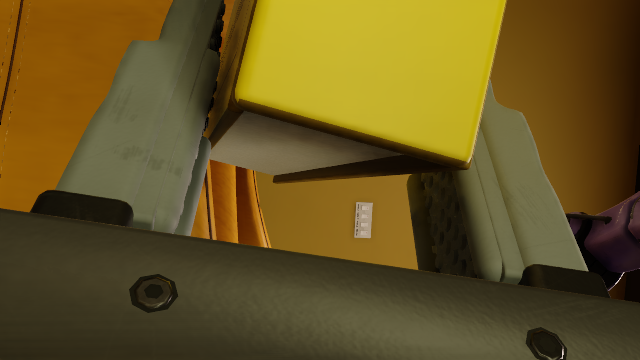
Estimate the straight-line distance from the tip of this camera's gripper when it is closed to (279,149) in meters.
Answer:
0.03

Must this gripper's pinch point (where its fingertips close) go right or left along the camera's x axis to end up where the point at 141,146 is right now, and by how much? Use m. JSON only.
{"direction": "left", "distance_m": 0.028}

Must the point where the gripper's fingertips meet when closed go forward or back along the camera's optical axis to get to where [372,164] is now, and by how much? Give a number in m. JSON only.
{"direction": "back", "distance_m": 0.023}

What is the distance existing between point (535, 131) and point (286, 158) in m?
3.31

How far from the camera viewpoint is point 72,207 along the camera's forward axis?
0.08 meters

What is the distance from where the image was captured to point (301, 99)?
0.271 feet

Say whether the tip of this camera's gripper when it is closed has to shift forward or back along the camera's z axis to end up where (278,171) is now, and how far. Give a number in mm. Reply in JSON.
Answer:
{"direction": "forward", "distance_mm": 74}

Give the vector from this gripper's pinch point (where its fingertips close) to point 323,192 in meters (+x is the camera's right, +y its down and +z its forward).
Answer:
(0.018, 0.097, 3.069)

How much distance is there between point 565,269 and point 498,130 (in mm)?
35

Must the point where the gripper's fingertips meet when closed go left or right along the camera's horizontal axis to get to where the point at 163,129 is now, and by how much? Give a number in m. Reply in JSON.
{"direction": "left", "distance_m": 0.026}

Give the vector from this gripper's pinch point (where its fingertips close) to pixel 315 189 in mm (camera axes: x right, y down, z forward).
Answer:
(-25, 81, 3066)

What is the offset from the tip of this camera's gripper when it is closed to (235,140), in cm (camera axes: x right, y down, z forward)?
(-2.2, 2.0, 0.2)

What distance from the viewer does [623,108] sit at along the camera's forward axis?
10.709 feet

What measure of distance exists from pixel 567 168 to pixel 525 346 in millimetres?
3479

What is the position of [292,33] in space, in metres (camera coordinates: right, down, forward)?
(-0.004, -0.020, 0.082)

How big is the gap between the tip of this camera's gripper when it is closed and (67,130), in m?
0.58

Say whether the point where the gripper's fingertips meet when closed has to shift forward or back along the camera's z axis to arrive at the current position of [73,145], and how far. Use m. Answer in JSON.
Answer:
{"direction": "forward", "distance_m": 0.505}

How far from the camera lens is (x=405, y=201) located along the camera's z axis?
10.655 feet

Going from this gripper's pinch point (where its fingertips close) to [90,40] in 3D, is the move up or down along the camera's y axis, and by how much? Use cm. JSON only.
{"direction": "up", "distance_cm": 13.1}

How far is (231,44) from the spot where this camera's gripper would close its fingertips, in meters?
0.02
